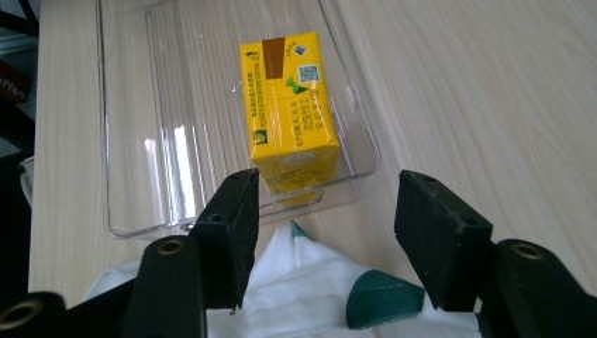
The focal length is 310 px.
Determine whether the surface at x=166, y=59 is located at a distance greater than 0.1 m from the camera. yes
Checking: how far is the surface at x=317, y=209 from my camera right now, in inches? Looks like 9.4 in.
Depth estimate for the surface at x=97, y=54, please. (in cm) The surface at x=97, y=54 sits about 30.0 cm away.
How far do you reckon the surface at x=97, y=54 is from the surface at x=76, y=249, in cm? Close to 18.8 cm.
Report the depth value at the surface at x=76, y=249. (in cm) It's about 24.0 cm away.
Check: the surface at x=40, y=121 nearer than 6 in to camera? no
